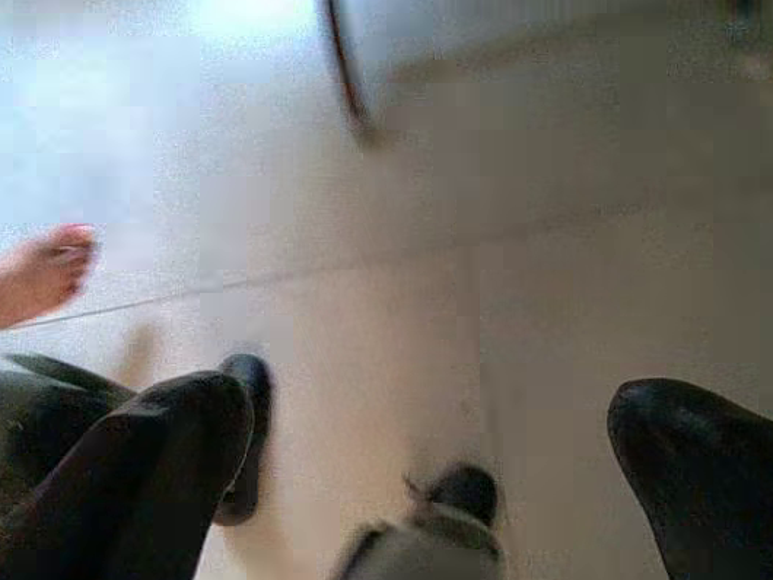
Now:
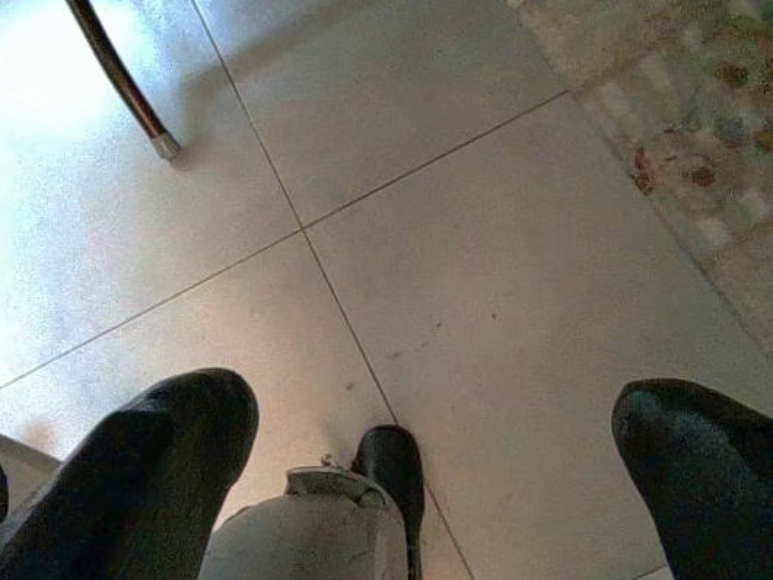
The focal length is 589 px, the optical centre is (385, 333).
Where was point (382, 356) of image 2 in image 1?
[505, 389]
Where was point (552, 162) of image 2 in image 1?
[743, 250]
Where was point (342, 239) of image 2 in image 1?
[500, 263]
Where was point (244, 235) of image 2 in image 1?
[406, 229]
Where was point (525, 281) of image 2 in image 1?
[676, 363]
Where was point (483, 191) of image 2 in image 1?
[660, 258]
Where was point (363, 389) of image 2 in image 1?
[476, 416]
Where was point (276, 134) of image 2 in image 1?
[467, 141]
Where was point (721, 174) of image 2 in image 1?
out of view
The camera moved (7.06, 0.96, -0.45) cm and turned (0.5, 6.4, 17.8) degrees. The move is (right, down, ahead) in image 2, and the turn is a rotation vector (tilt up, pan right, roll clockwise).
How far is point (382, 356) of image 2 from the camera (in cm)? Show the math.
Same point in image 1: (505, 389)
Lens distortion: small
With the camera's turn undone = (505, 389) rotated by (-0.5, -6.4, -17.8) degrees = (451, 364)
Shift in x = 451 − 382 = 69 px
Pixels from centre = 451 − 385 = 66 px
Depth = (focal length × move right − pixels from centre × move ahead) / shift = (589 × 7.06 − 66 × (-0.45)) / 69 = (4158.34 − (-29.7)) / 69 = 4188.04 / 69 = 60.7 cm
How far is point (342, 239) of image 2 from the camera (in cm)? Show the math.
Same point in image 1: (500, 263)
Lens distortion: small
With the camera's turn undone = (500, 263) rotated by (-0.5, -6.4, -17.8) degrees = (408, 248)
Shift in x = 408 − 342 = 66 px
Pixels from centre = 408 − 385 = 23 px
Depth = (focal length × move right − pixels from centre × move ahead) / shift = (589 × 7.06 − 23 × (-0.45)) / 66 = (4158.34 − (-10.35)) / 66 = 4168.69 / 66 = 63.2 cm
